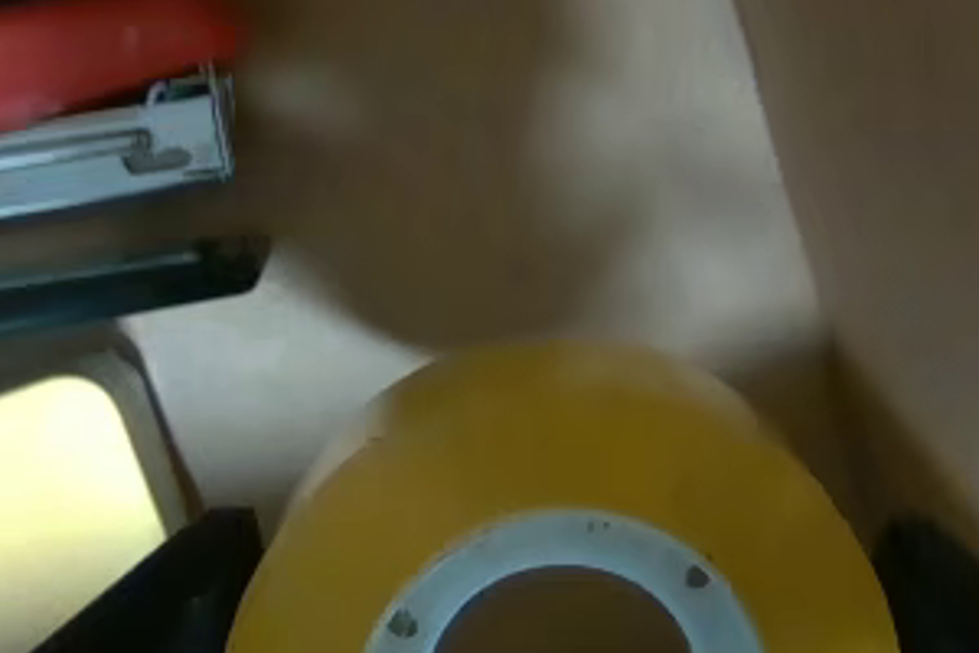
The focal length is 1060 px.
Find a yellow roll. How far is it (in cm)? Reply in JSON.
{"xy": [553, 455], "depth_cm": 8.0}
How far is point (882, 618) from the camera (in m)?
0.08
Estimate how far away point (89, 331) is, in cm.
14.0
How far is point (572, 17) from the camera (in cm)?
14.7
